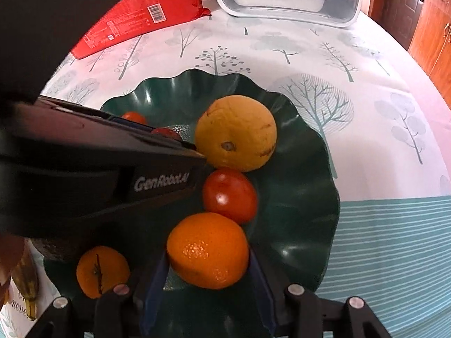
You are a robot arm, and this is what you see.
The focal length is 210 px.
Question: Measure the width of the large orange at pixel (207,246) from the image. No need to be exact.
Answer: about 0.04 m

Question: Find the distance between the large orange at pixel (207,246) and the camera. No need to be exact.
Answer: about 0.10 m

